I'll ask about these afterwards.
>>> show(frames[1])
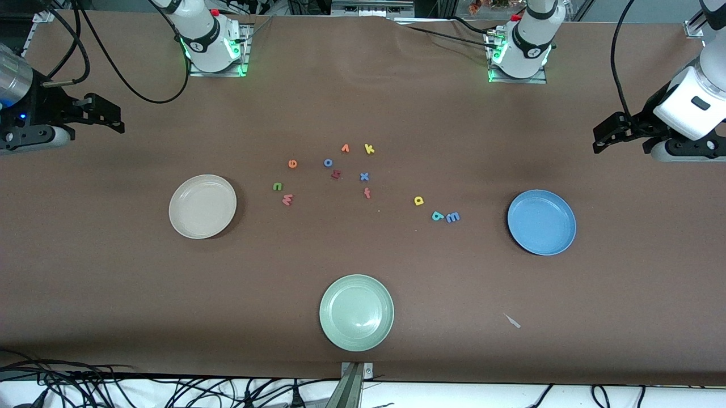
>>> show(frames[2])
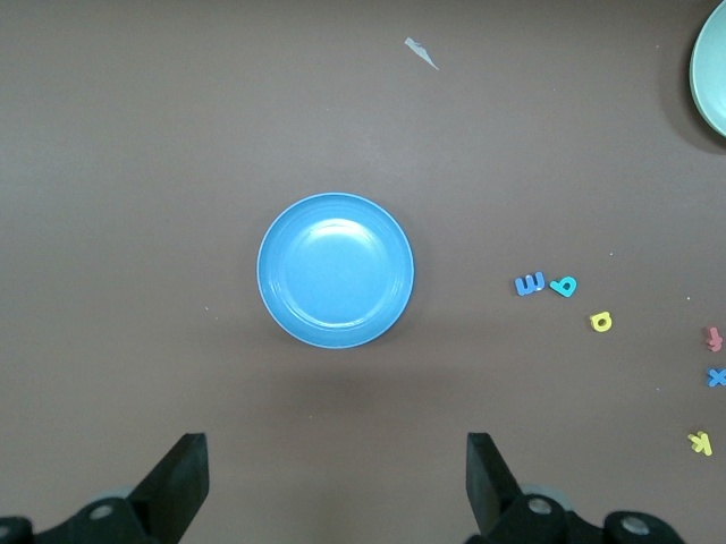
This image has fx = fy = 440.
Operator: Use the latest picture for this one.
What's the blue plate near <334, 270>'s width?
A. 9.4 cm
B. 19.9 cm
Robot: B
